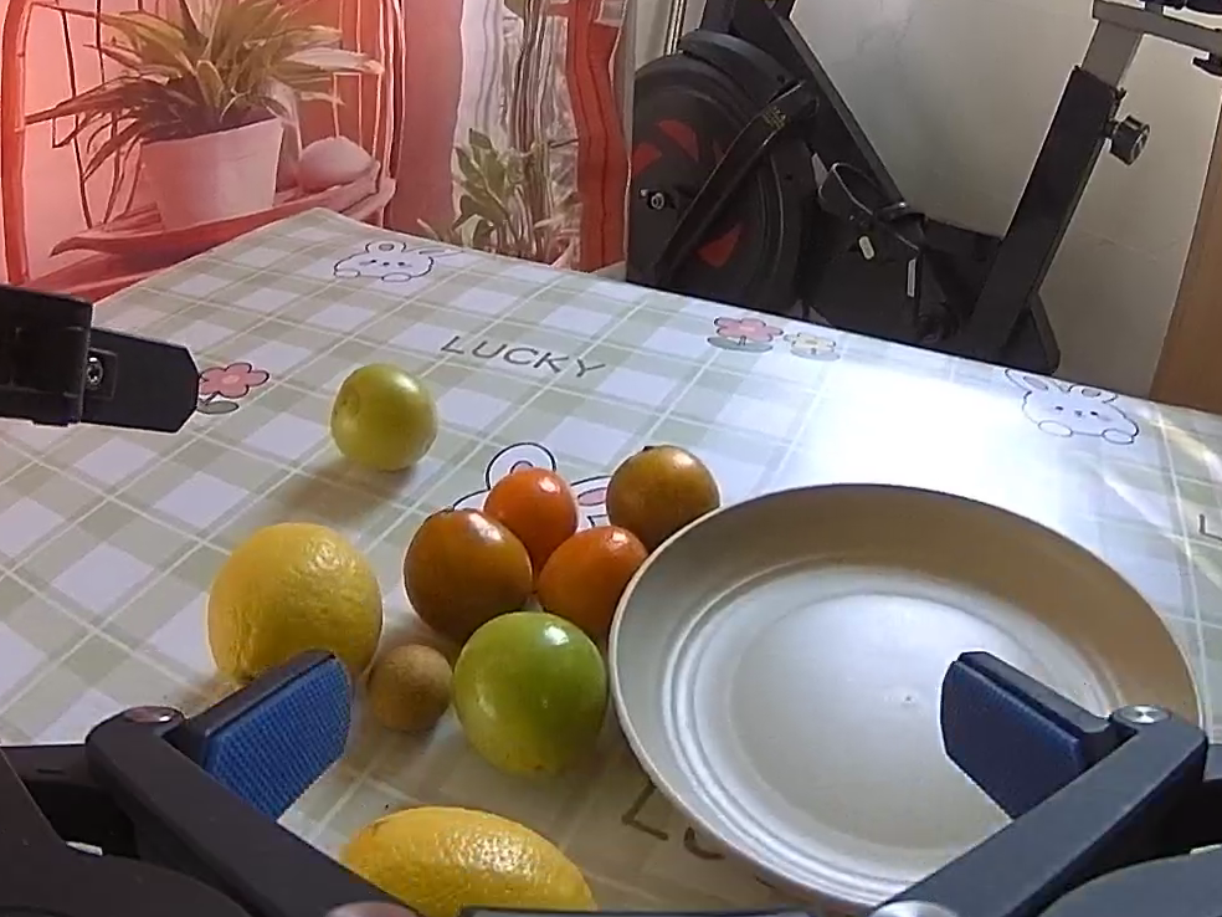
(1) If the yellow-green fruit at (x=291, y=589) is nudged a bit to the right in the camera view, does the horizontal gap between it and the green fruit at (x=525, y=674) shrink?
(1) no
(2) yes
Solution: (2)
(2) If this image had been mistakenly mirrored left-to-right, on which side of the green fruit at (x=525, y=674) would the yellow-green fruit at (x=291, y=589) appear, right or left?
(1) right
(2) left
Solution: (1)
